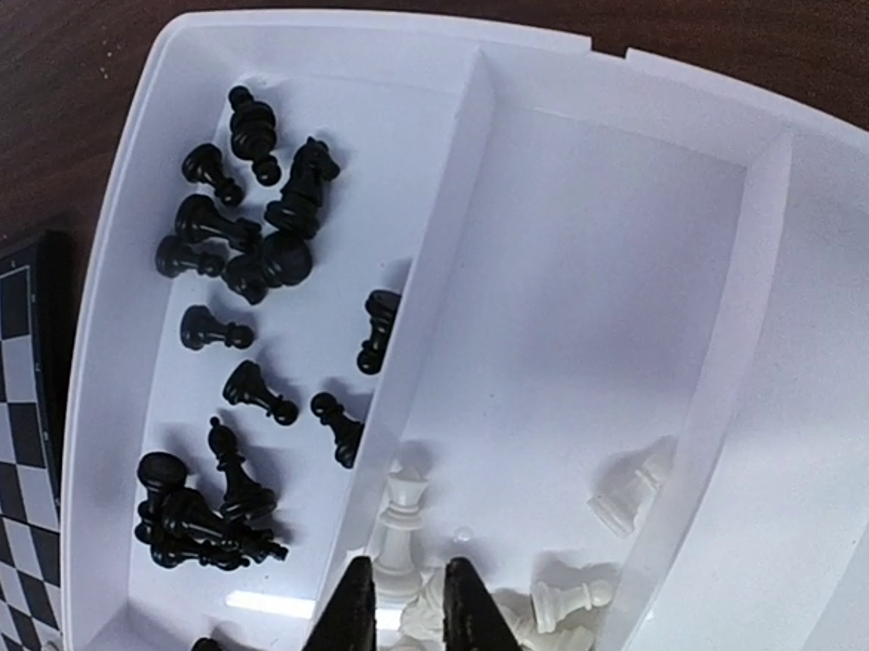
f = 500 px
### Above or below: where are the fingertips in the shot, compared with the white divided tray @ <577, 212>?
Below.

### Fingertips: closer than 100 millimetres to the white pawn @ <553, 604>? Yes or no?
Yes.

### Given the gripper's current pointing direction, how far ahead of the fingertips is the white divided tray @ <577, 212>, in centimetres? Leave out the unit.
7.2

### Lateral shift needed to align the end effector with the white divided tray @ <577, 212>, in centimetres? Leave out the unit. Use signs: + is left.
-4.8

